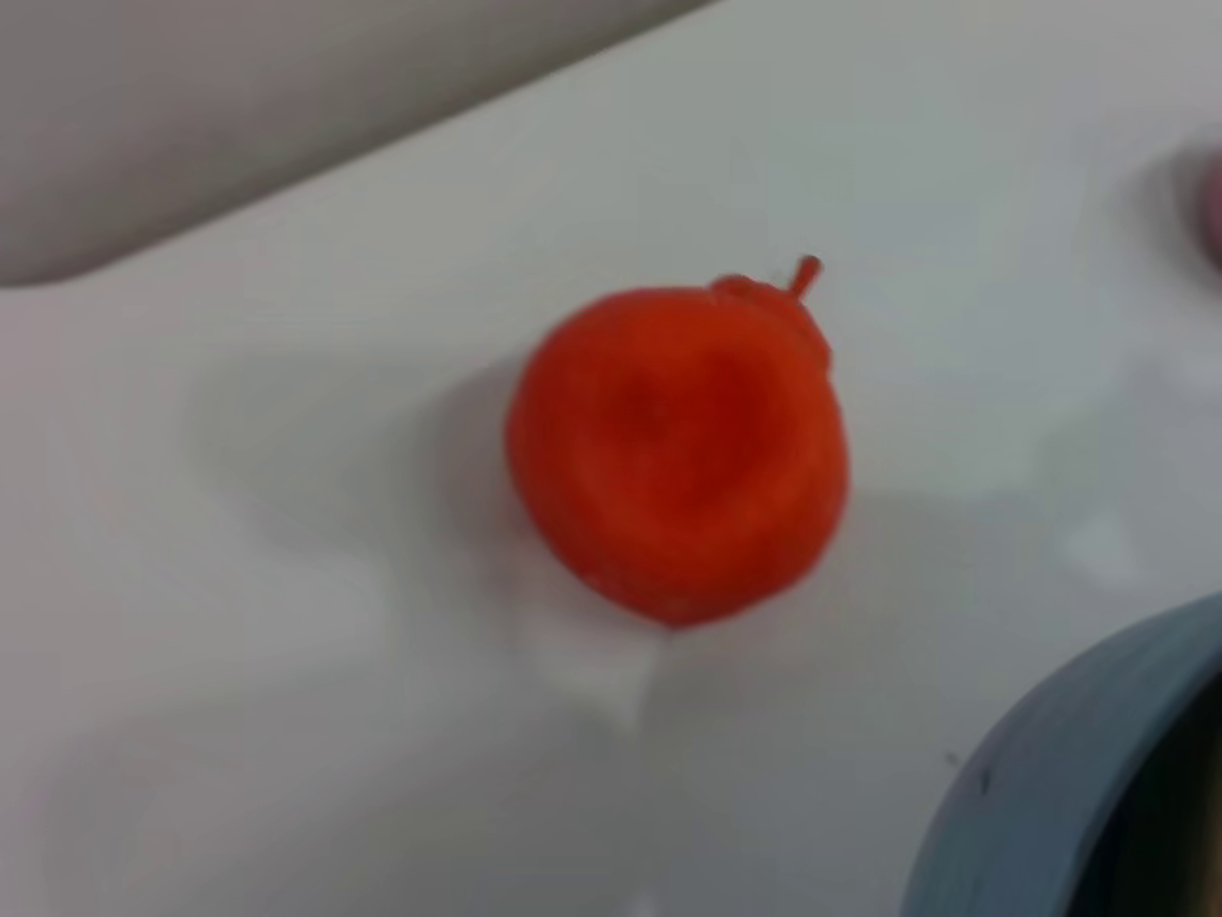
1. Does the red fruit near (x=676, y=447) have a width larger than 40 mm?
Yes.
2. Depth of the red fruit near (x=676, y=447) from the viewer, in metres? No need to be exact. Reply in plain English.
From the lens, the red fruit near (x=676, y=447) is about 0.26 m away.
